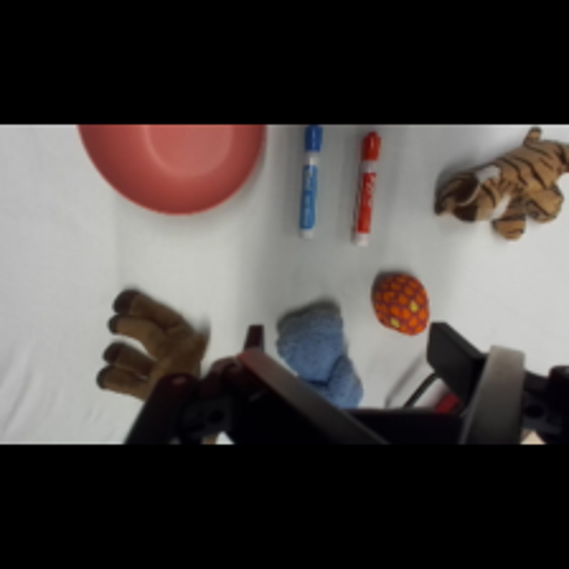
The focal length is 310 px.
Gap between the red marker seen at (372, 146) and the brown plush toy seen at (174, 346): 0.209 meters
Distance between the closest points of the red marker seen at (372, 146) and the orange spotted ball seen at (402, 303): 0.042 meters
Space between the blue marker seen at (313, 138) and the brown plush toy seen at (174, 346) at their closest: 0.166 meters
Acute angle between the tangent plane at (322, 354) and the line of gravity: 70 degrees
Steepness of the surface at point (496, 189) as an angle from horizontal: 30 degrees
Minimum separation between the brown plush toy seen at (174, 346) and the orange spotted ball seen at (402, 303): 0.204 meters
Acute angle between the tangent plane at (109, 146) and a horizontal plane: 67 degrees
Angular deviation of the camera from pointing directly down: 15 degrees
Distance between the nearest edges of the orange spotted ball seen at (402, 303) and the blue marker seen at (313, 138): 0.092 meters
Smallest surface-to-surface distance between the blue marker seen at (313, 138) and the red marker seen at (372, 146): 0.044 meters
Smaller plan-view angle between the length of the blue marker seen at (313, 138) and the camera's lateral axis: 87 degrees
